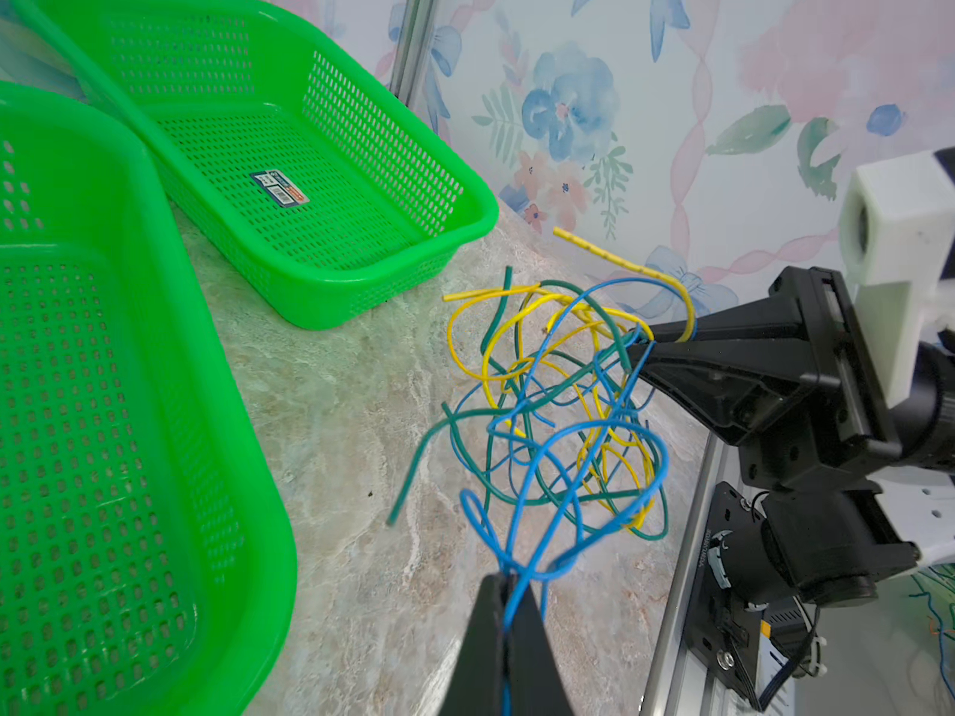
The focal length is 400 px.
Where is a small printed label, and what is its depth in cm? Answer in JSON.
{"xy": [272, 179], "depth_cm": 43.7}
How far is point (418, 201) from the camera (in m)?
0.477
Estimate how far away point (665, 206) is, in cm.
57.0
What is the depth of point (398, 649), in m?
0.256
